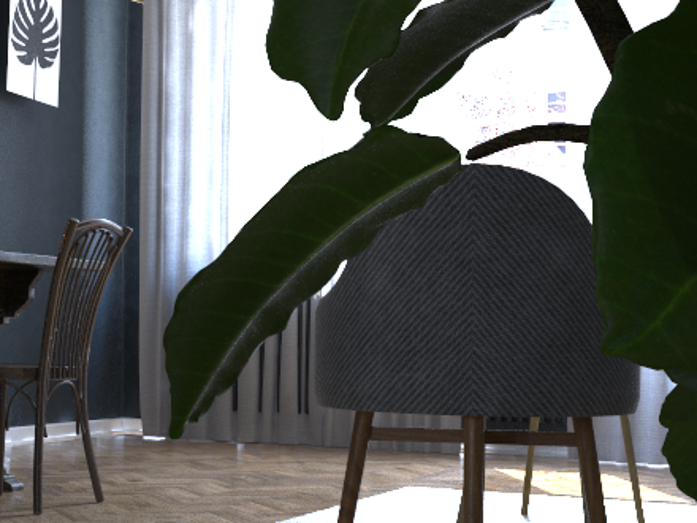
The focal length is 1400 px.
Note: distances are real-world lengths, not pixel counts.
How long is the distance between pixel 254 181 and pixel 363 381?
3.95 m

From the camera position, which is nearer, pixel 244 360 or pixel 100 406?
pixel 244 360

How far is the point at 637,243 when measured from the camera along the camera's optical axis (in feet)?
1.04

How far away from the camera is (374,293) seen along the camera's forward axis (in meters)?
2.68

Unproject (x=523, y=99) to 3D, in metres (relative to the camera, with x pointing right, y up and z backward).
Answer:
(0.78, 0.73, -6.55)

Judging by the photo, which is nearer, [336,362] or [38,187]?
[336,362]

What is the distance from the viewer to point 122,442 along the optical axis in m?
6.32

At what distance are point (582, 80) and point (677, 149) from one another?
5848 millimetres

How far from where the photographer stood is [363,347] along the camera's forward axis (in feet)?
8.85

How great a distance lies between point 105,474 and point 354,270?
7.94 feet

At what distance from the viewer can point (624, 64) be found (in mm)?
325

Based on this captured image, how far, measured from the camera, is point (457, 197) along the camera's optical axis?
2.58 meters

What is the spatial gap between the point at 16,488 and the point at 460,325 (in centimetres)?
214

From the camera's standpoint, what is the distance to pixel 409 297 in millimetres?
2636

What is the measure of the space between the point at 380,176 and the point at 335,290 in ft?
7.22

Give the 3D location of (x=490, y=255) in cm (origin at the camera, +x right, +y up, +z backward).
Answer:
(25, 1, -259)

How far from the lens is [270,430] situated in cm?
647

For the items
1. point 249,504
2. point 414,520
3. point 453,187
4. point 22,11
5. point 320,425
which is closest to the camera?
point 453,187

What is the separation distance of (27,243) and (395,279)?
152 inches

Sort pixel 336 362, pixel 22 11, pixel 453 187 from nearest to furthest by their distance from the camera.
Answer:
pixel 453 187 → pixel 336 362 → pixel 22 11

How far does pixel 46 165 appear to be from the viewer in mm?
6345

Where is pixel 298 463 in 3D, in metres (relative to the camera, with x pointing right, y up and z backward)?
(-0.20, -0.79, -5.50)

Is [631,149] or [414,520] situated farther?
[414,520]
